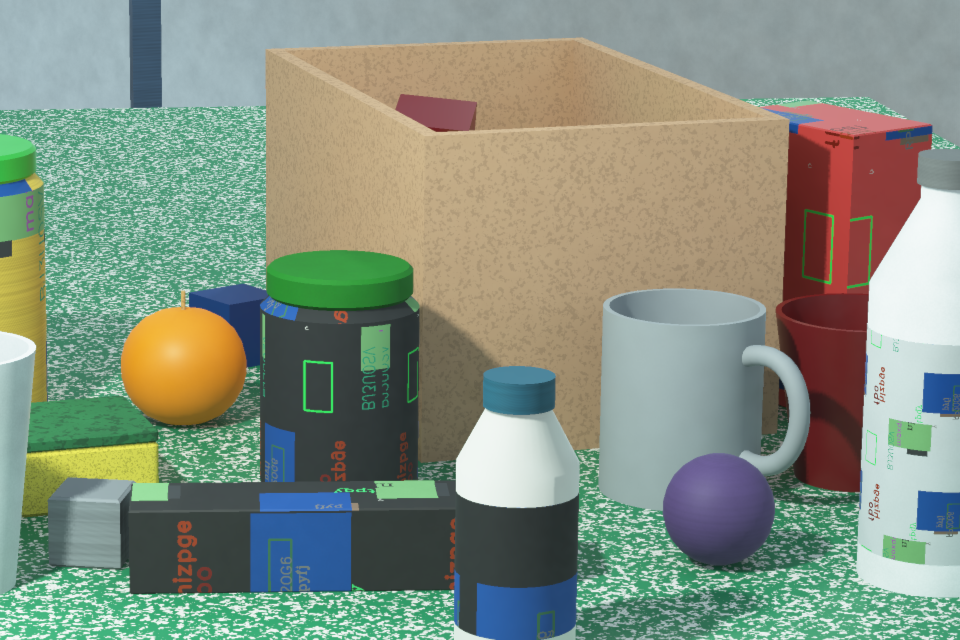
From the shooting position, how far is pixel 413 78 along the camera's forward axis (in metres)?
1.835

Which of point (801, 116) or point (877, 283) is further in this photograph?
point (801, 116)

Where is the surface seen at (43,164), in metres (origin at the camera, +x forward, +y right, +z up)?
(2.353, -0.335, 0.119)

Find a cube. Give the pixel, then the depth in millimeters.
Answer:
[89,523], 1393 millimeters

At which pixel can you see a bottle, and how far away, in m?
[516,515], 1.255 m

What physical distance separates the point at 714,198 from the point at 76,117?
42.18 inches

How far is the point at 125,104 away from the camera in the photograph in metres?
6.821

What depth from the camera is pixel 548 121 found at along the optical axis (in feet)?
6.136

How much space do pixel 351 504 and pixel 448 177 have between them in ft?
0.775

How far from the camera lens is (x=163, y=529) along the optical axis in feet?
4.458

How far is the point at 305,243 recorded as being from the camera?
175.5 centimetres

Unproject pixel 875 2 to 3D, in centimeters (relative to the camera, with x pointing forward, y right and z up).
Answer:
(550.0, 70.9, 56.9)

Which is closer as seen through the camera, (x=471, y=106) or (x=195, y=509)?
(x=195, y=509)

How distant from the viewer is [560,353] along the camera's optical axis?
62.48 inches

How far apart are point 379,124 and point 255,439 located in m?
0.178

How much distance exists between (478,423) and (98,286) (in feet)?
2.387

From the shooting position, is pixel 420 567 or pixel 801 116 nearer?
pixel 420 567

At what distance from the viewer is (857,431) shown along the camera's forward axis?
1.523 metres

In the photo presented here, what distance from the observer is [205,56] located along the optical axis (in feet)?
21.755
